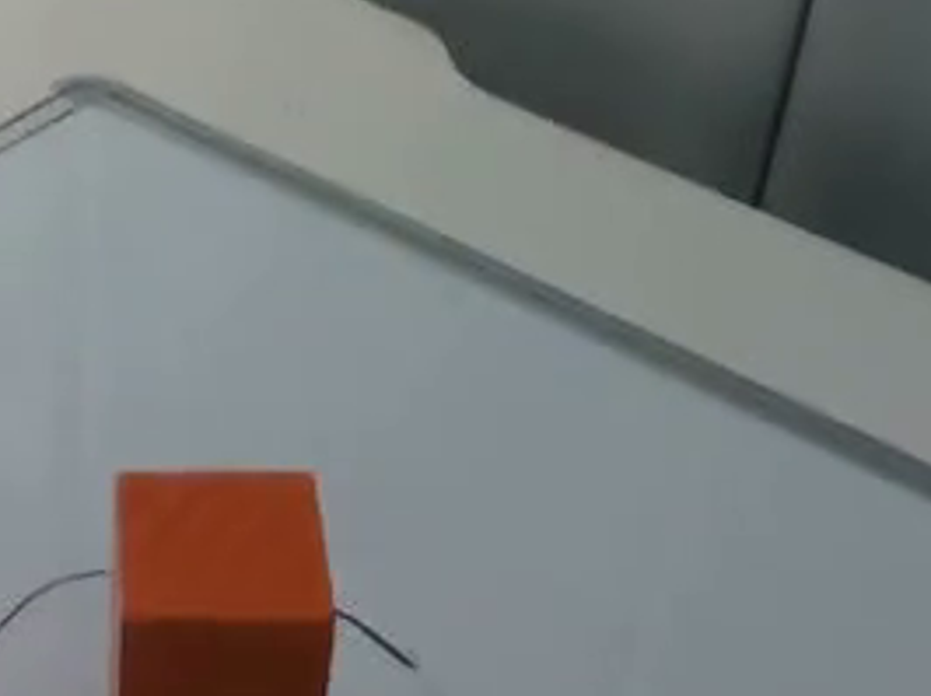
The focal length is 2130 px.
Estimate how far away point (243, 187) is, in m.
0.790
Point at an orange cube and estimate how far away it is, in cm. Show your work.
Position in the image: (222, 550)
Edges: (117, 664), (330, 664)
Size in pixels = 330 - 117 = 213 px
Real size ≈ 4.8 cm
Distance from the camera = focal length × real size / size in pixels = 2130 × 4.8 / 213 = 48.0 cm
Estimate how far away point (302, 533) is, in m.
0.494
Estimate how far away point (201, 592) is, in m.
0.478
